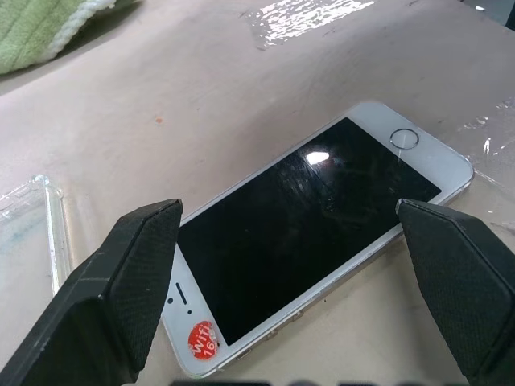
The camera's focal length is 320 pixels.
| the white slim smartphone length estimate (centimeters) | 11.9 |
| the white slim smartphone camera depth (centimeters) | 12.8 |
